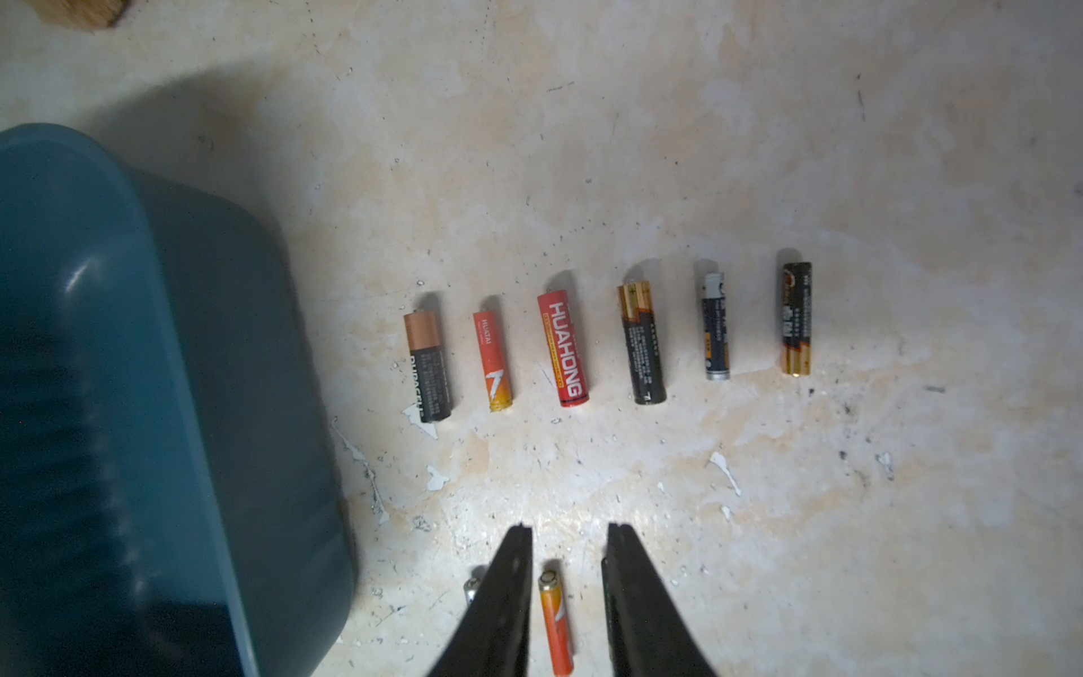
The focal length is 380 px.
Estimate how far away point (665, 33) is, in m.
0.163
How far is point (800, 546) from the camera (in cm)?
16.6
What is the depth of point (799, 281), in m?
0.153
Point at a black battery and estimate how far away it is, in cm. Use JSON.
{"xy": [637, 308], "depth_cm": 15.8}
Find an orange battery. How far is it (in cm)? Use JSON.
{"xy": [498, 384], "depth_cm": 17.2}
